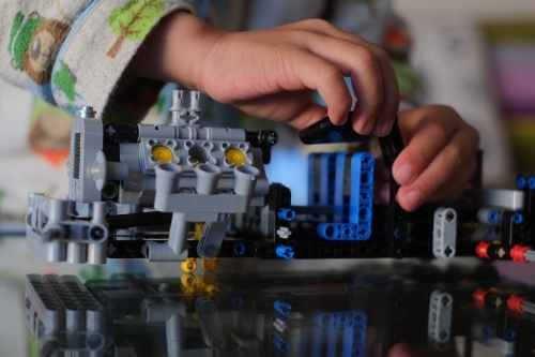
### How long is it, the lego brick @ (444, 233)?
The physical length of the lego brick @ (444, 233) comes to roughly 24 mm.

